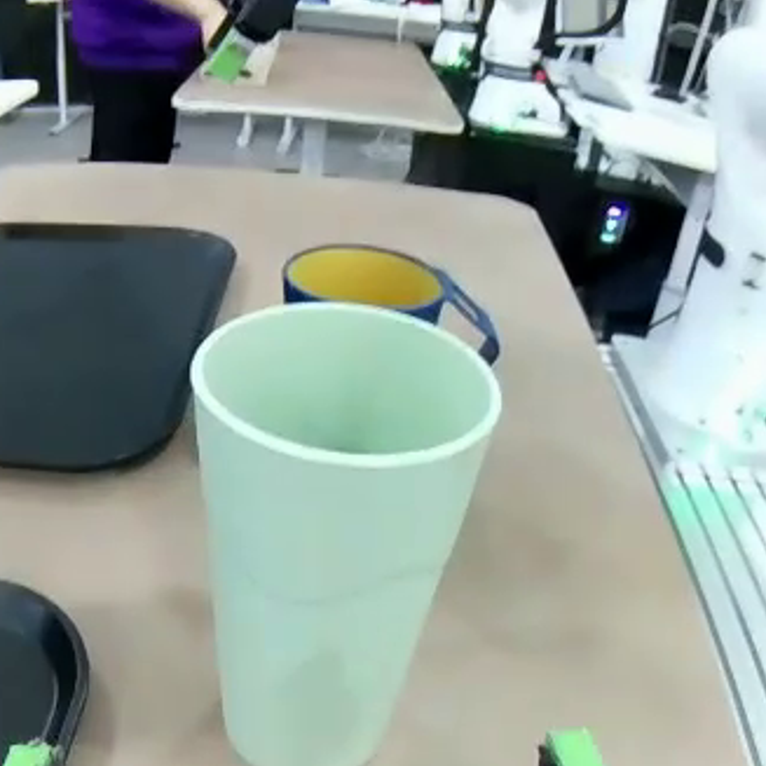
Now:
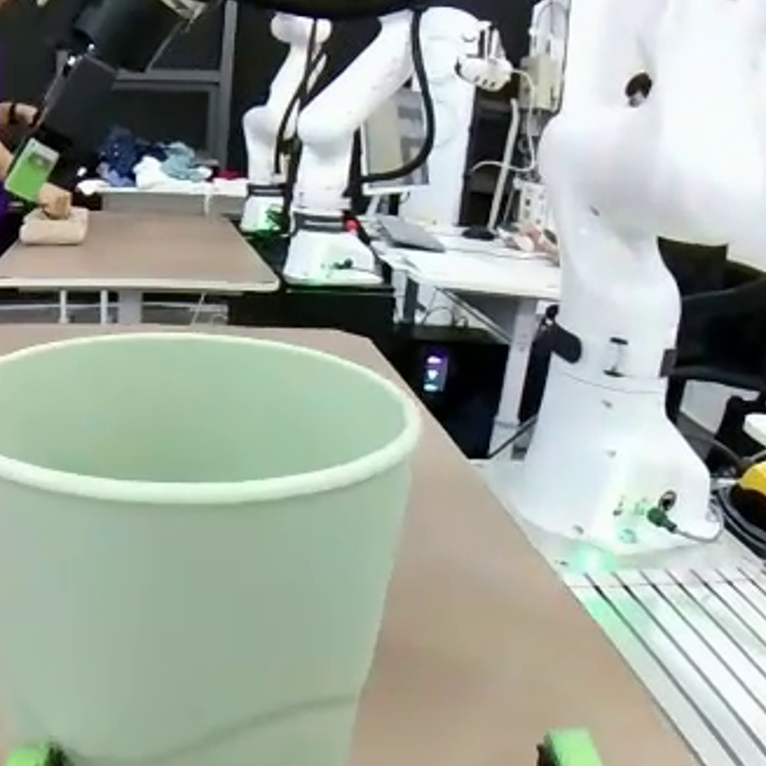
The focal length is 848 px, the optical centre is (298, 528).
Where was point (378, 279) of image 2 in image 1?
[562, 132]
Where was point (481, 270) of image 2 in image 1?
[664, 137]
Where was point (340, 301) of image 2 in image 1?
[522, 149]
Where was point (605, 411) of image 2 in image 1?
[739, 317]
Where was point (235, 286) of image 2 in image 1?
[420, 126]
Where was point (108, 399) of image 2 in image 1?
[297, 350]
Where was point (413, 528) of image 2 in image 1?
[537, 413]
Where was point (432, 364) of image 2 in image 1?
[612, 215]
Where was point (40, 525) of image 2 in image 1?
[256, 467]
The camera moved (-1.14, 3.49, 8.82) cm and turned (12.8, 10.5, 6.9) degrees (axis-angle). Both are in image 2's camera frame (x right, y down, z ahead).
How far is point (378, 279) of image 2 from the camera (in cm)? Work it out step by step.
Match in image 1: (562, 132)
Lens distortion: too large to triangulate
Depth ≈ 183.9 cm
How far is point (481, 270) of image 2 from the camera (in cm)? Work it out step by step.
Match in image 1: (664, 137)
Lens distortion: too large to triangulate
Depth ≈ 192.6 cm
